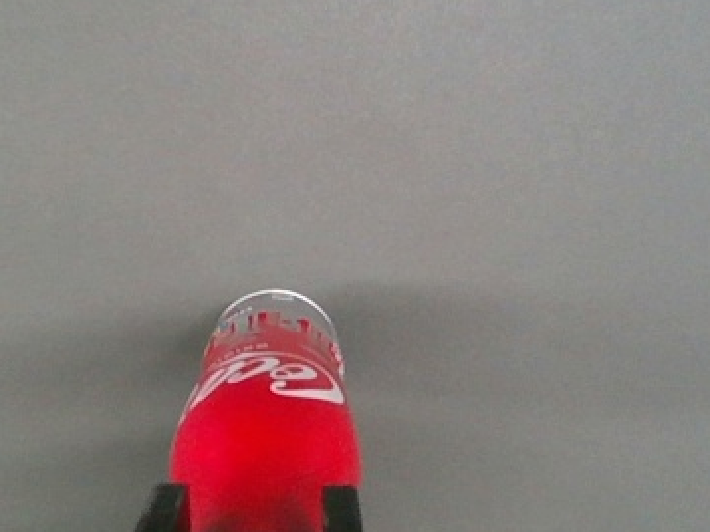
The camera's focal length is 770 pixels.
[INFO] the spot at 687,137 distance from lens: 13 inches
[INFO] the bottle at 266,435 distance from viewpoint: 7 inches
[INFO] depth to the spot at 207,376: 8 inches
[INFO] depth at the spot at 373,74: 13 inches
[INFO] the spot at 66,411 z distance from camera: 13 inches
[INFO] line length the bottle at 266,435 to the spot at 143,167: 7 inches
